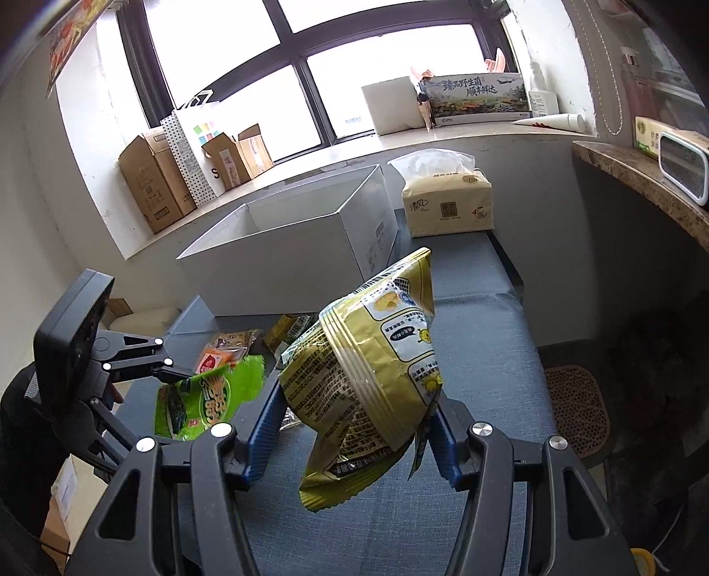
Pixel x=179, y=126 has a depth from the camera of 25.8 inches.
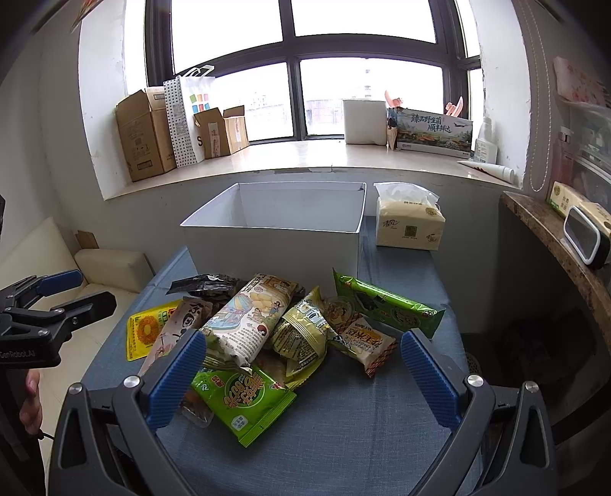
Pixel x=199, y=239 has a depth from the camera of 14.2 inches.
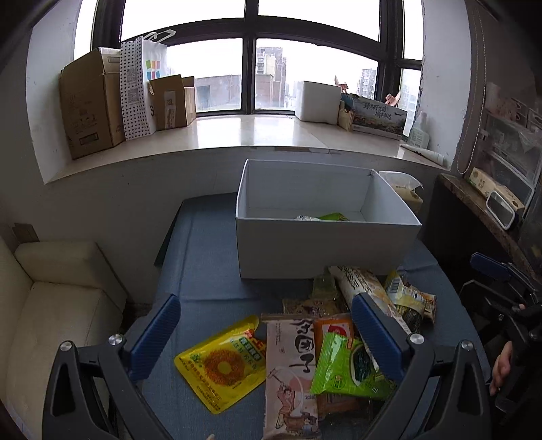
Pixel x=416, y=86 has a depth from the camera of 23.3 inches.
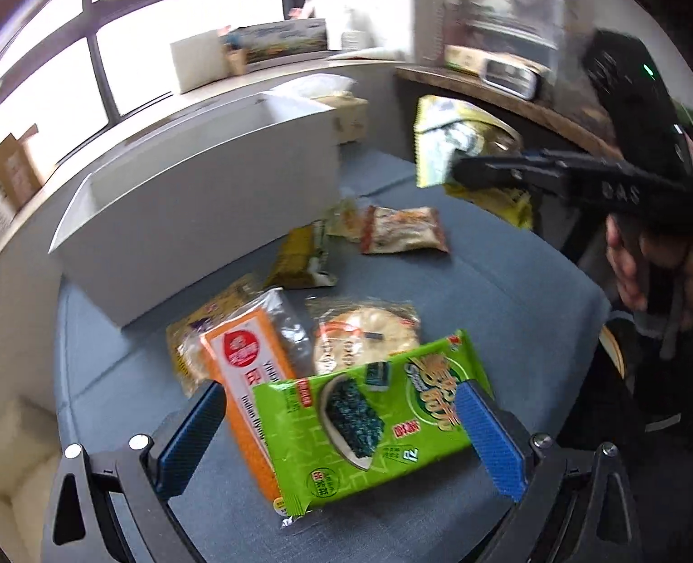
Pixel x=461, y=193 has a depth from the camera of 6.2 inches.
